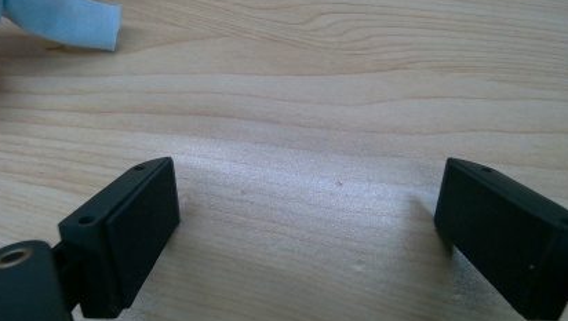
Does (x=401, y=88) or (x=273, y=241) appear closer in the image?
(x=273, y=241)

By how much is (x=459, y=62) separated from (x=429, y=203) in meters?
0.07

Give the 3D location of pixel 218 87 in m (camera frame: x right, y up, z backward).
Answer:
(-0.027, 0.030, -0.122)

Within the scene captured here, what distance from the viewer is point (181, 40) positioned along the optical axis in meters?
0.13

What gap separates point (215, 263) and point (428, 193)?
7.3 centimetres

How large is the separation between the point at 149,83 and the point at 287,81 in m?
0.06

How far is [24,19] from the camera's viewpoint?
10.9 centimetres

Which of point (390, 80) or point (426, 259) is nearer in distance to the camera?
point (426, 259)

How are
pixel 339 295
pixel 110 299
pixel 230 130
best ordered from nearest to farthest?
pixel 110 299, pixel 339 295, pixel 230 130

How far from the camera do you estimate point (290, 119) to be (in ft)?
0.38

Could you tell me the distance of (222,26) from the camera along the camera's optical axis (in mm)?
138

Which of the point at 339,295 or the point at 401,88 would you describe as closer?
the point at 339,295

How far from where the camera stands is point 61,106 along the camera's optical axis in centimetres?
11.7

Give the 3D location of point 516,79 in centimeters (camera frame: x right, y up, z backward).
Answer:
(9.7, 3.4, -12.5)

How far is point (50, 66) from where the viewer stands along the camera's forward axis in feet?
0.41

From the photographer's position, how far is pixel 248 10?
144 mm

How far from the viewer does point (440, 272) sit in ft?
0.30

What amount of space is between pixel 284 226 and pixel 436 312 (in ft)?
0.16

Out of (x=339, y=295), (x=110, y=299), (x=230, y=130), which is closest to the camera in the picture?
(x=110, y=299)

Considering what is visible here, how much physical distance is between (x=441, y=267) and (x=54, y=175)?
5.20 inches

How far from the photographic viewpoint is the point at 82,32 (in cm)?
11.9

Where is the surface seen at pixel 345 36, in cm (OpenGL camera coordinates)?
(2.8, 5.6, -13.6)

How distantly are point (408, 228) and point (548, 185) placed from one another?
53mm
